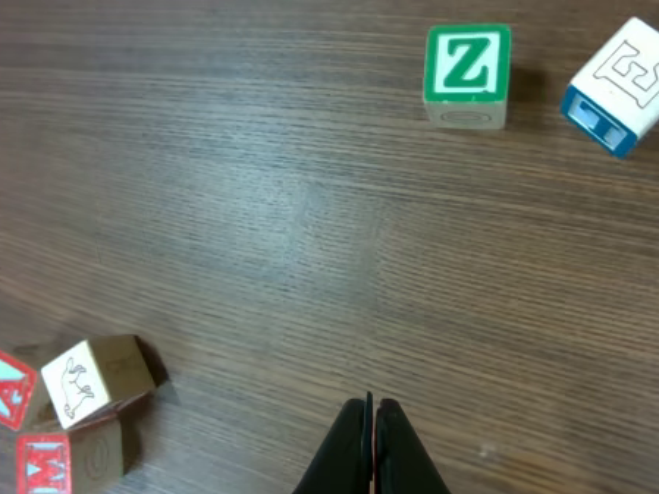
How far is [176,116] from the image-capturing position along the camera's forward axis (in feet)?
0.813

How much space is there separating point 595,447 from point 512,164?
4.51 inches

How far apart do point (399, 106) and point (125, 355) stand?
0.171 meters

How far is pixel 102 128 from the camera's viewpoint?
264 mm

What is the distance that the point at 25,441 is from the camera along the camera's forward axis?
0.224 m

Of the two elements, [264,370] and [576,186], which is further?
[264,370]

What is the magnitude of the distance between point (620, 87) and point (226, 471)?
0.225 metres

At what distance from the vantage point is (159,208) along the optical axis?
24.7 cm

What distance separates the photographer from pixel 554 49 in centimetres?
18.8

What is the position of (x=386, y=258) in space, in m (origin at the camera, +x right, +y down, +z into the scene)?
(0.025, 0.005, 0.205)

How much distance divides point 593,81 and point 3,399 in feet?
0.921

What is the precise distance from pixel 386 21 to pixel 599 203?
0.122m

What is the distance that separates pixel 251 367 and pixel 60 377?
0.271ft

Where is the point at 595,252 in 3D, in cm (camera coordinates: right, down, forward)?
(10.4, 0.2, 17.6)

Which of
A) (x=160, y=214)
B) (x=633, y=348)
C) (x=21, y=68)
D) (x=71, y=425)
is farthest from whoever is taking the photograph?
(x=21, y=68)

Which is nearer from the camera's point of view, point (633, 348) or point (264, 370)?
point (633, 348)

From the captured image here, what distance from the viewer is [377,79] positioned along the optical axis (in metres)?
0.213

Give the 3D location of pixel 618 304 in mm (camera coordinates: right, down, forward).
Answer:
(111, 22, 172)

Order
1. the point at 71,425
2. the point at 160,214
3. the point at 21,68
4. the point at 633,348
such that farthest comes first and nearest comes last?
the point at 21,68 > the point at 160,214 > the point at 71,425 > the point at 633,348

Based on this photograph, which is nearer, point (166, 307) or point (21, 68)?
point (166, 307)

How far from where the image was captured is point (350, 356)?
20.7 cm

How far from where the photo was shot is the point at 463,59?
171 mm

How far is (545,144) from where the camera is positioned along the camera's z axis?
7.32 inches
